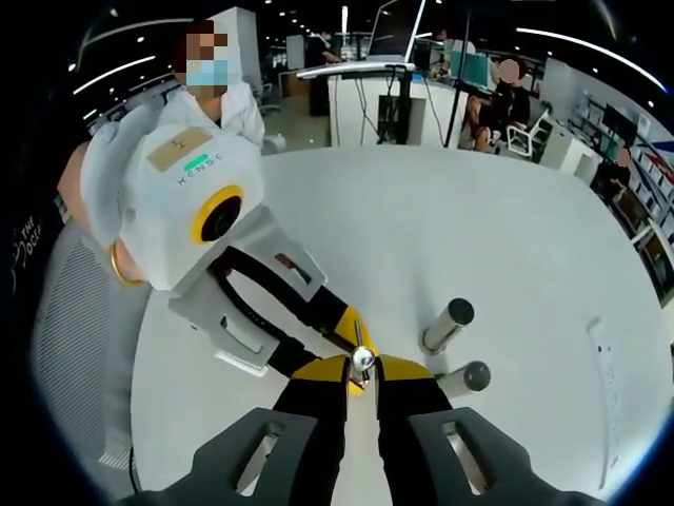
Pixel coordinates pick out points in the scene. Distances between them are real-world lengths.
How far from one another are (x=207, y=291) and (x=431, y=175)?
1.187ft

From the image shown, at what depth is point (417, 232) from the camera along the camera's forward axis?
26.1 cm

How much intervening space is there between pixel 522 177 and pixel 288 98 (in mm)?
4482

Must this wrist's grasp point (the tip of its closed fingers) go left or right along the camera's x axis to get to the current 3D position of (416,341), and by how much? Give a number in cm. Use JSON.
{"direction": "right", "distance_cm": 5.3}

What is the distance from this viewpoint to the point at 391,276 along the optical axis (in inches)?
8.73

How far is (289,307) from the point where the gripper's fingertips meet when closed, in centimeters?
5.2

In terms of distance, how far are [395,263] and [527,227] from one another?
24.1 cm

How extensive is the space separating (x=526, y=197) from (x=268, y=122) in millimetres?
3617

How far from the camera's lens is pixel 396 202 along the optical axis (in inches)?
11.69

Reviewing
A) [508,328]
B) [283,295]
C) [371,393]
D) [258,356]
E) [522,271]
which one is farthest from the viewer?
[522,271]

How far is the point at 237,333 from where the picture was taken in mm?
104

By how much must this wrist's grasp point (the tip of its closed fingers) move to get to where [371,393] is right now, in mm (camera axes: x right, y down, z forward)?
(12, 45, 27)

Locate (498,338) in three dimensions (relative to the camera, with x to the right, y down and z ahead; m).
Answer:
(0.143, 0.079, 0.172)

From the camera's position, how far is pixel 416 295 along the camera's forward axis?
0.208 m

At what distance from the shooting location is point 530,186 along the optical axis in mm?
356

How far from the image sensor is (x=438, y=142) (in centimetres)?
172.5

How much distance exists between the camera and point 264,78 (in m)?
2.916

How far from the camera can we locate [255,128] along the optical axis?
2.117 ft

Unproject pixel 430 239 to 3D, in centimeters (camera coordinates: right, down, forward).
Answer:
(9.4, -2.1, 25.3)

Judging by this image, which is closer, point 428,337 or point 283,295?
point 283,295

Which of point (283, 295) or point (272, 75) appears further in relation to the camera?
point (272, 75)

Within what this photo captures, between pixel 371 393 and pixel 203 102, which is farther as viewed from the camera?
pixel 203 102

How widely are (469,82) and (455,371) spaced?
1.758m

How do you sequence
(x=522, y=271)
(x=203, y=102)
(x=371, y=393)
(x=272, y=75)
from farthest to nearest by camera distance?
(x=272, y=75) > (x=203, y=102) > (x=522, y=271) > (x=371, y=393)

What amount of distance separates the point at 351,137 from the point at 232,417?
197.2 cm

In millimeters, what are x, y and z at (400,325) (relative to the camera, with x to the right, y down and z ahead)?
(44, 60, 189)

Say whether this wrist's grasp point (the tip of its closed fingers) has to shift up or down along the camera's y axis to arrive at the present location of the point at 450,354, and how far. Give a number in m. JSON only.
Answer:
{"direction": "down", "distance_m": 0.023}
